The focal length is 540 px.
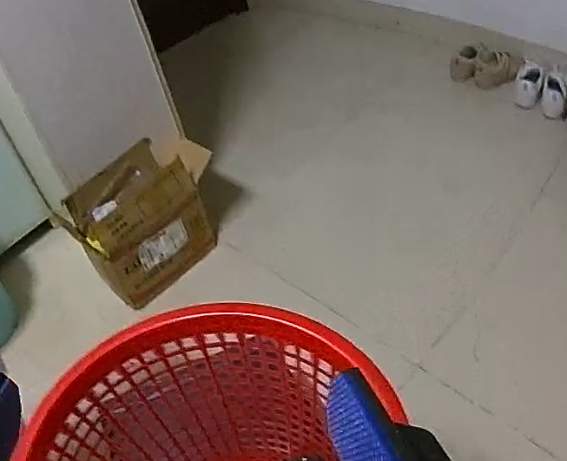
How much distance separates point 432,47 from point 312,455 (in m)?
1.749

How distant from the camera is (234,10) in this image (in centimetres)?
234.5

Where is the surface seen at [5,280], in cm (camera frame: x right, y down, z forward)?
(-74.8, 13.6, 130.6)

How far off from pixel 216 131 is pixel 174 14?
2.714 feet

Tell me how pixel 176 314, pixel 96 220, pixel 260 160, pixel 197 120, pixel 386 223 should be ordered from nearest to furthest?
pixel 176 314, pixel 96 220, pixel 386 223, pixel 260 160, pixel 197 120

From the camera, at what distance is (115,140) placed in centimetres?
113.9

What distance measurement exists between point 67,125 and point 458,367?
0.922 m

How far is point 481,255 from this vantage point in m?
1.141

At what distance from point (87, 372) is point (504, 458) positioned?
80.7 centimetres

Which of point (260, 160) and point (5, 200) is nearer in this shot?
point (5, 200)

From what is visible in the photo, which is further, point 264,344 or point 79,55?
point 79,55

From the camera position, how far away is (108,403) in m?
0.297

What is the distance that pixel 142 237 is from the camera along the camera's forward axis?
3.622 ft

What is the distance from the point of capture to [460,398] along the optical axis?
3.022 feet

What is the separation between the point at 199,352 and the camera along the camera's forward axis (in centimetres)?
31.4

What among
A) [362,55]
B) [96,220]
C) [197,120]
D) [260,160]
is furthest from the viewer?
[362,55]

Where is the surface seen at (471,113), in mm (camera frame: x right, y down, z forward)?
(573, -344, 1505)

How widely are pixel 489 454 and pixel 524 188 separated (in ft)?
2.268

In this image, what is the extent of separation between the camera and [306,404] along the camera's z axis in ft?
1.057

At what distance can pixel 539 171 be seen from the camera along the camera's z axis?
4.247 ft

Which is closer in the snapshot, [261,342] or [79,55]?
[261,342]

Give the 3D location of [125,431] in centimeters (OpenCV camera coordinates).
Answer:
(-9.7, 12.8, 31.2)

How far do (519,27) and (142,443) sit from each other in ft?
5.854
